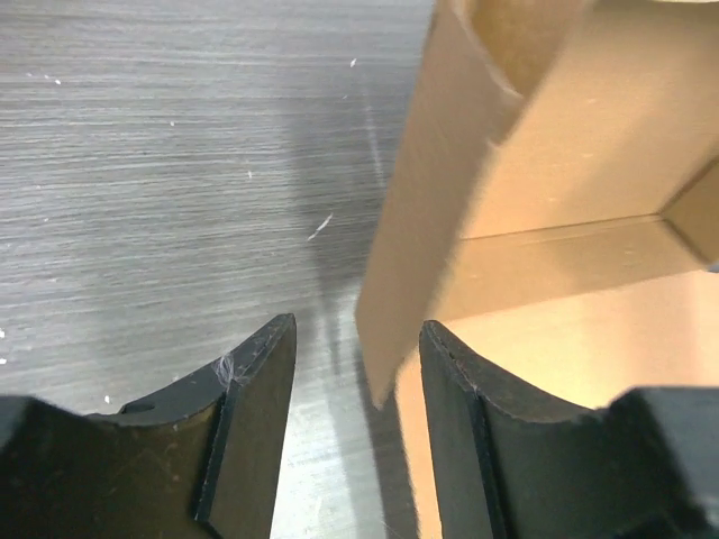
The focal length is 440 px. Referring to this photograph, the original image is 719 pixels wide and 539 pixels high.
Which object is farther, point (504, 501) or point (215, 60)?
point (215, 60)

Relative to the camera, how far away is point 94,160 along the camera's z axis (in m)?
0.256

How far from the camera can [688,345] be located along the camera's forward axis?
1.148ft

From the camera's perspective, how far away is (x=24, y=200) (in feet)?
0.797

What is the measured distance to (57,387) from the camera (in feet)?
0.776

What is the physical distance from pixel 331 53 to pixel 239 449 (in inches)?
11.50

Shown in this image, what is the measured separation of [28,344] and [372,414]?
201 millimetres

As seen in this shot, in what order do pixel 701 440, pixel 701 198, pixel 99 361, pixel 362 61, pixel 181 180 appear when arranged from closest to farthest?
pixel 701 440
pixel 99 361
pixel 181 180
pixel 362 61
pixel 701 198

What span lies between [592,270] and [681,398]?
0.333m

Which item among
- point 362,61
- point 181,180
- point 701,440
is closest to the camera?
point 701,440

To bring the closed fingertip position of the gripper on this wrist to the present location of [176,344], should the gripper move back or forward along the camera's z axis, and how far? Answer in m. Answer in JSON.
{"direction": "forward", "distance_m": 0.107}

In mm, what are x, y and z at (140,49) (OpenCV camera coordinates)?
(-137, -138, 271)

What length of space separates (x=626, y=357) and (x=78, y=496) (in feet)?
1.201

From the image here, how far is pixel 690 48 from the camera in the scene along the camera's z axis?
22.7 cm

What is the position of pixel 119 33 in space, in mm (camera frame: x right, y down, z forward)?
(-149, -147, 268)

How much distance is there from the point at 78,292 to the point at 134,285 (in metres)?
0.029

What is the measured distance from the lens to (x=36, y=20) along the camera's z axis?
0.256m

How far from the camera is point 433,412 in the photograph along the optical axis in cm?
11.9

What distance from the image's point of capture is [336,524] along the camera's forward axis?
268 millimetres

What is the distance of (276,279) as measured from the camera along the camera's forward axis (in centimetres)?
27.8

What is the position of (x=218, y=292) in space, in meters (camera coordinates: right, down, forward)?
(-0.086, 0.013, 0.266)

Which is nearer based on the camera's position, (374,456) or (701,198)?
(374,456)

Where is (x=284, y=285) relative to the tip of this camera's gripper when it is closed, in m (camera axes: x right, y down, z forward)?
(-0.045, -0.008, 0.129)

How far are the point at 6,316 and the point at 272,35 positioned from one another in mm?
235

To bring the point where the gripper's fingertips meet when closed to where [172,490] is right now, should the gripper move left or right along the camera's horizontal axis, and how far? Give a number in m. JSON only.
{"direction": "left", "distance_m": 0.023}

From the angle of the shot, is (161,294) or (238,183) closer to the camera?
(161,294)

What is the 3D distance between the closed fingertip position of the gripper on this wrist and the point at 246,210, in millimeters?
155
